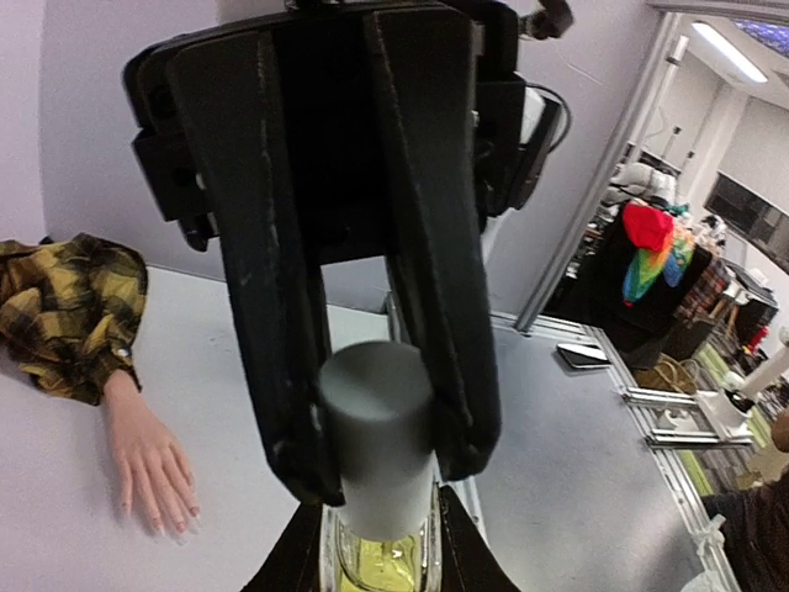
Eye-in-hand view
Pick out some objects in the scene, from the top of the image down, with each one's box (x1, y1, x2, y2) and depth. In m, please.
- rainbow colored cloth: [623, 226, 694, 306], 1.242 m
- yellow plaid shirt: [0, 234, 148, 405], 0.500 m
- black smartphone: [556, 344, 611, 370], 0.854 m
- wicker basket: [634, 354, 699, 395], 1.821 m
- mannequin hand: [104, 371, 200, 534], 0.386 m

